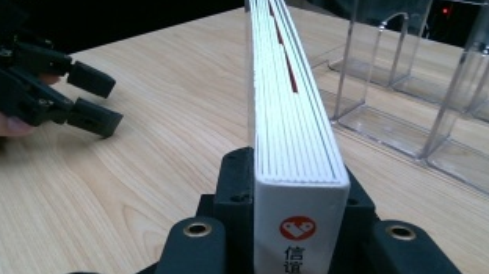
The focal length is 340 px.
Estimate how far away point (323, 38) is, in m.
0.482
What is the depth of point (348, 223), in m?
0.077
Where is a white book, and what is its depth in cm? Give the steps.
Position in the image: (301, 179)
Edges: (254, 167), (343, 166)
Apparent size = sqrt((343 - 254)^2 + (167 - 166)^2) = 89 px
Physical size ≈ 1.8 cm
Depth = focal length * physical size / apparent size = 340 * 1.8 / 89 = 6.9 cm
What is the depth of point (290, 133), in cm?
7.6
